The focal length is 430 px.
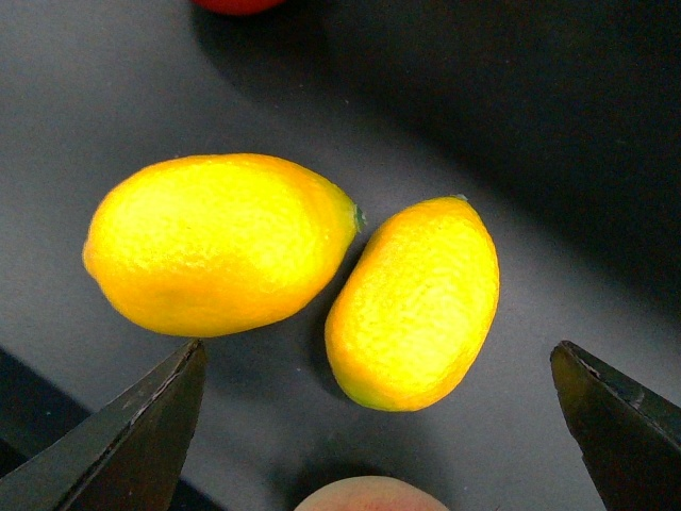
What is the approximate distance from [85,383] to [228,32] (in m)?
0.160

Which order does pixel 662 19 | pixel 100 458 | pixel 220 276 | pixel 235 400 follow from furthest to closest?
pixel 662 19 → pixel 235 400 → pixel 220 276 → pixel 100 458

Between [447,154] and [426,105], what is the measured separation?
2.4 centimetres

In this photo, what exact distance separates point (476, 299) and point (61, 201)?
17.0cm

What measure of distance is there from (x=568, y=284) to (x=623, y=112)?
0.271ft

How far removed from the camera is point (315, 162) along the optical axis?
17.8cm

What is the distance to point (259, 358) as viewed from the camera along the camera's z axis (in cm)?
16.9

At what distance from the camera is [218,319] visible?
0.126 m

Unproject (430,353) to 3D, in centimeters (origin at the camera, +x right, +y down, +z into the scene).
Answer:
(2.6, 2.8, 12.5)

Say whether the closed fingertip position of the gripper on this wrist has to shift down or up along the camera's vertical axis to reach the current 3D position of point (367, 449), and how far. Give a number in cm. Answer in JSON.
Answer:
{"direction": "down", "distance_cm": 5.2}

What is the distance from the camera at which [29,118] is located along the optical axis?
0.593 ft

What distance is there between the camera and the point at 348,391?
0.139 metres

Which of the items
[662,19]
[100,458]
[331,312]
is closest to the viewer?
[100,458]

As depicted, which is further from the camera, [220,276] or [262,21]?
[262,21]

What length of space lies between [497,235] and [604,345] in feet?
0.207

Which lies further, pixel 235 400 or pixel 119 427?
pixel 235 400

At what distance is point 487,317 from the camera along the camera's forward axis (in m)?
0.134

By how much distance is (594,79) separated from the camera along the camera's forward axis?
188 mm

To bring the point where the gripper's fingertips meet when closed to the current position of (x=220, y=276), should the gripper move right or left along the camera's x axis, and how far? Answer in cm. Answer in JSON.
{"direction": "left", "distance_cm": 4.1}

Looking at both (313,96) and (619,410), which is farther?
(313,96)

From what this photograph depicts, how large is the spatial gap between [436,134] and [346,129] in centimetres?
3.9

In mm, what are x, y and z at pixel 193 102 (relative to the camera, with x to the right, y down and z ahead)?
(-64, -68, 182)

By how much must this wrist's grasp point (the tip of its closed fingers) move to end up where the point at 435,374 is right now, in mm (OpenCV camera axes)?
(20, 11, 26)

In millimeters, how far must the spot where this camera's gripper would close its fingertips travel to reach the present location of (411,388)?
33

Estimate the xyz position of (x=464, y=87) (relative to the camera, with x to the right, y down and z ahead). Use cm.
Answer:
(5.4, -7.6, 18.6)

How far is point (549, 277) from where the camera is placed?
177mm

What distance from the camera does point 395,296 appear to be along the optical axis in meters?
0.129
